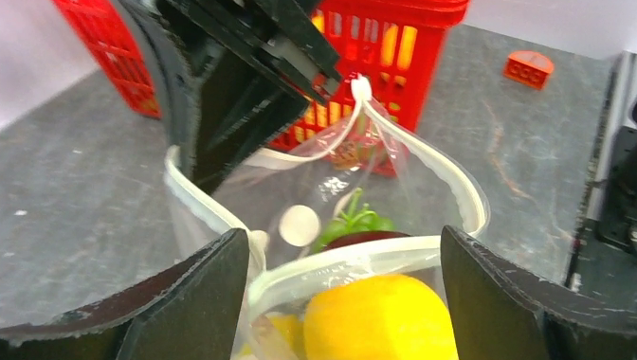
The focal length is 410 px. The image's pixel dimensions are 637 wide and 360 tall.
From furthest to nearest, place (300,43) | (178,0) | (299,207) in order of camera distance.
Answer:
(299,207), (300,43), (178,0)

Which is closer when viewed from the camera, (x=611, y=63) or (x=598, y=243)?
(x=598, y=243)

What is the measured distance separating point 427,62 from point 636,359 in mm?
311

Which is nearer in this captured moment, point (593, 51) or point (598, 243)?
point (598, 243)

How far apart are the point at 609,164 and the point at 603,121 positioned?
9.4 cm

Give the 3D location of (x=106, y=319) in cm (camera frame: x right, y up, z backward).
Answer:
(-3.8, -2.5, -7.7)

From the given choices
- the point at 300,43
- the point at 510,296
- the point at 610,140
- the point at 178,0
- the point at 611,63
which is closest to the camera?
the point at 510,296

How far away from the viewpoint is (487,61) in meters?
0.63

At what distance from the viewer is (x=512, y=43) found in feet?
2.18

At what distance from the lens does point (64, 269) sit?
42.9 centimetres

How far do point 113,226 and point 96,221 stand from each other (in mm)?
22

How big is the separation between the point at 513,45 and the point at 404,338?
0.64 meters

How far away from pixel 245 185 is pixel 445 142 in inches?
13.44

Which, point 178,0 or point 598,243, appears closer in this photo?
point 178,0

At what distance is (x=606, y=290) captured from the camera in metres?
0.38

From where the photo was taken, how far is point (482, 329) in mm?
101

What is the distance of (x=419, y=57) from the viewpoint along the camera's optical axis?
326 mm

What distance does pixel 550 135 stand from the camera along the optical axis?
518 mm

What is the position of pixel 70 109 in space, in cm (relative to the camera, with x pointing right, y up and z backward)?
(-34.4, 9.8, -59.6)

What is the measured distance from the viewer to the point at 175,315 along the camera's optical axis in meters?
0.09

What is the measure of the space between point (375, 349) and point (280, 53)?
0.12 meters

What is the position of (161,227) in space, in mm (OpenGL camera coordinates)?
(-169, -52, -456)

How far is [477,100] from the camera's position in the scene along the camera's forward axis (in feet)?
1.87
